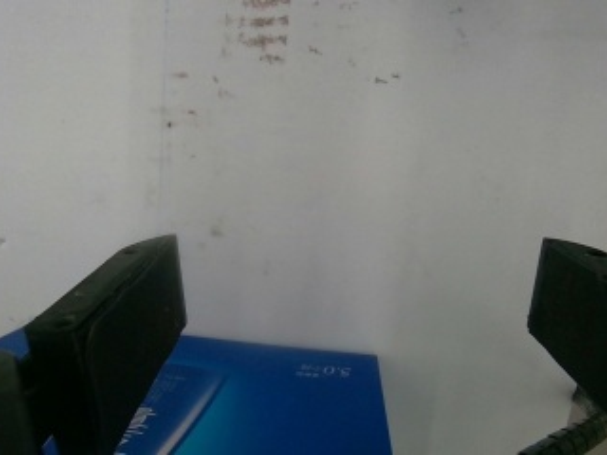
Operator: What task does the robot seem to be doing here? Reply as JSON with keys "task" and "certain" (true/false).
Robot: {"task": "possibly reaching to pick up the blue printed item", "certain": false}
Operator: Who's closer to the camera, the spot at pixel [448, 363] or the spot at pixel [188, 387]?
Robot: The spot at pixel [188, 387] is the nearer one.
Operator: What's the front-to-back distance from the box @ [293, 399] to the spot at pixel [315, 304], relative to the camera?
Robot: Roughly 5.2 centimeters.
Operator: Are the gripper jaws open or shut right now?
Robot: Open, wide apart
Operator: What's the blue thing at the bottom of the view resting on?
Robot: It's lying on a scuffed white surface.
